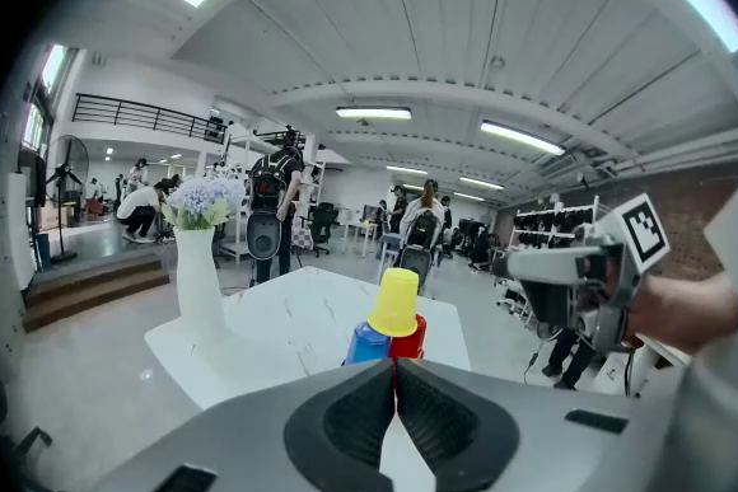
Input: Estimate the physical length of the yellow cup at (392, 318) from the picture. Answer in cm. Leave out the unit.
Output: 9.1
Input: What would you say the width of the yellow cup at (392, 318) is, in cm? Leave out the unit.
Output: 5.5
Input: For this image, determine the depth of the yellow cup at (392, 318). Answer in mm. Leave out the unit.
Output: 248
